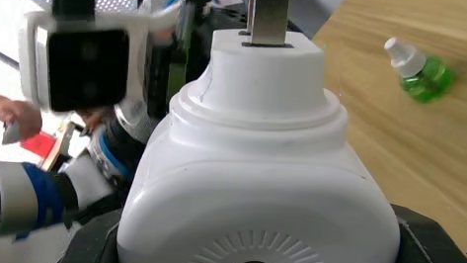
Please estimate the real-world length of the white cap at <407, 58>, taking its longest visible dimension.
1.8 in
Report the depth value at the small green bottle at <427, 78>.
15.5 in
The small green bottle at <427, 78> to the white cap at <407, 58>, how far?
1.2 in
